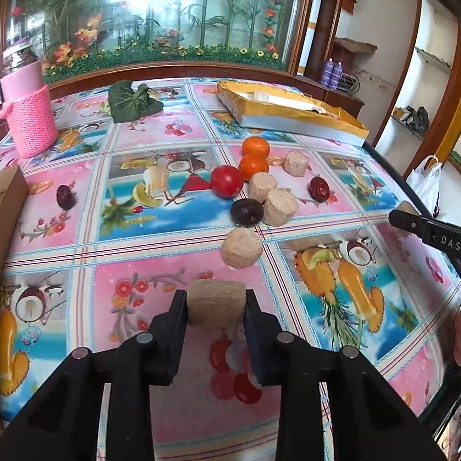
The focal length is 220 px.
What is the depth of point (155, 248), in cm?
16.2
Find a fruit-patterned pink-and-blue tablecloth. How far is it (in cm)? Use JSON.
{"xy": [159, 117], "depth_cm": 31.3}
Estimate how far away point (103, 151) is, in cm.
23.8
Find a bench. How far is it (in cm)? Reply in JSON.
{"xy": [163, 245], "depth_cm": 16.4}
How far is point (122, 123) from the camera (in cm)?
29.5
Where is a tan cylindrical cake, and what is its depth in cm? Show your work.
Location: (217, 301)
Edge pixels: (187, 304), (245, 304)
Apparent span = 245 − 187 = 58 px
Actual span ≈ 2.9 cm
Distance from the camera = focal length × actual span ÷ apparent span = 220 × 2.9 ÷ 58 = 11.0 cm
